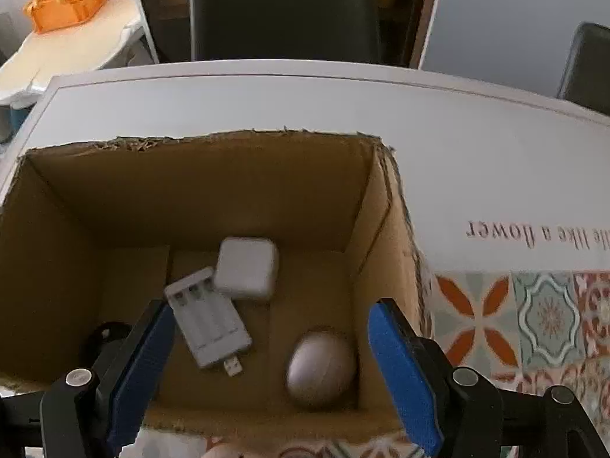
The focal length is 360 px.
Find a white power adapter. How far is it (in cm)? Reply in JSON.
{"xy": [248, 263], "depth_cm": 27.5}
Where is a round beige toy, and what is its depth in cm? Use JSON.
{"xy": [322, 366], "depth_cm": 23.4}
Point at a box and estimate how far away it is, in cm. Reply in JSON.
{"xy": [95, 226], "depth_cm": 28.1}
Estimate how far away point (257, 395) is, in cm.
25.4
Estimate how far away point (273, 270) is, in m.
0.280
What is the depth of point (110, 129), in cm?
42.3
